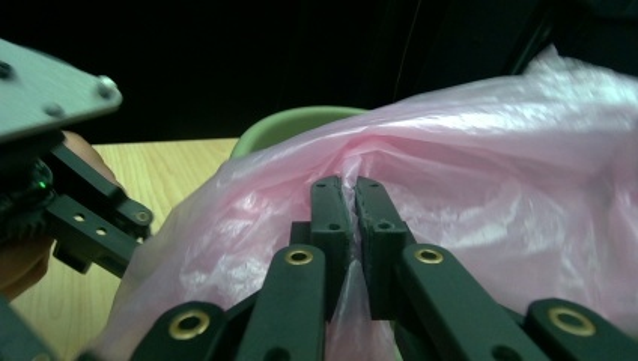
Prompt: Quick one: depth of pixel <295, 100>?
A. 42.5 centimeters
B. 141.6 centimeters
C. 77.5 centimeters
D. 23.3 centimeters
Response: B

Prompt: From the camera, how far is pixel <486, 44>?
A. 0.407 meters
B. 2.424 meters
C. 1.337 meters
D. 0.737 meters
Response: C

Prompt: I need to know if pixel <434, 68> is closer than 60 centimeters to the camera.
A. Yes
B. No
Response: B

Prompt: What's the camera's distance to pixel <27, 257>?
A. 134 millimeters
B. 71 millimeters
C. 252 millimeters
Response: A

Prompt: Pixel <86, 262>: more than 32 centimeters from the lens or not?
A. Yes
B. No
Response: B

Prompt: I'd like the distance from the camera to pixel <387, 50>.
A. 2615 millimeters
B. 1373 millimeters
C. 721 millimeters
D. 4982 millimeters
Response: B

